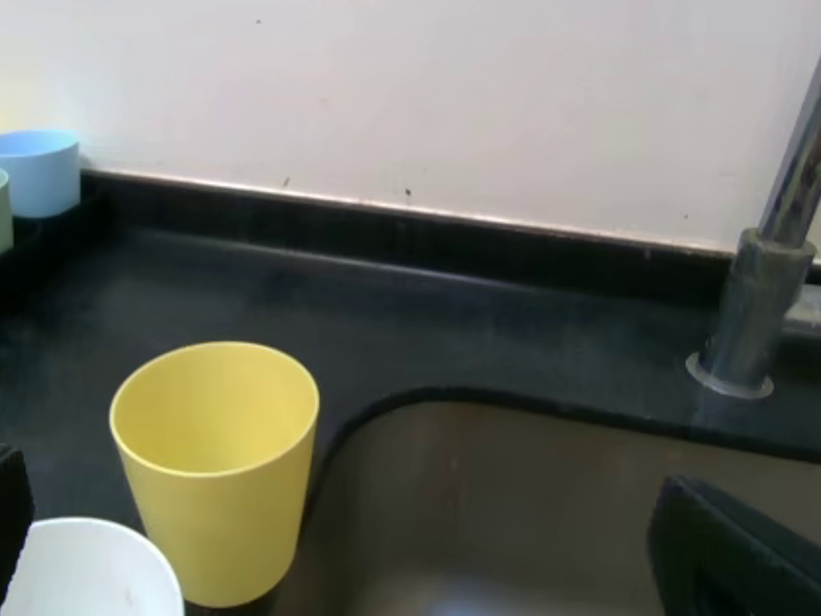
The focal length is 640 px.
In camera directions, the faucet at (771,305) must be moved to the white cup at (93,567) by 12.9 inches left, 3.5 inches down and 4.6 inches back.
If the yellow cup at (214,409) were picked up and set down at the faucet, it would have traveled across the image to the right.
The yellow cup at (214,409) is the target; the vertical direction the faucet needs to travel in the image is down.
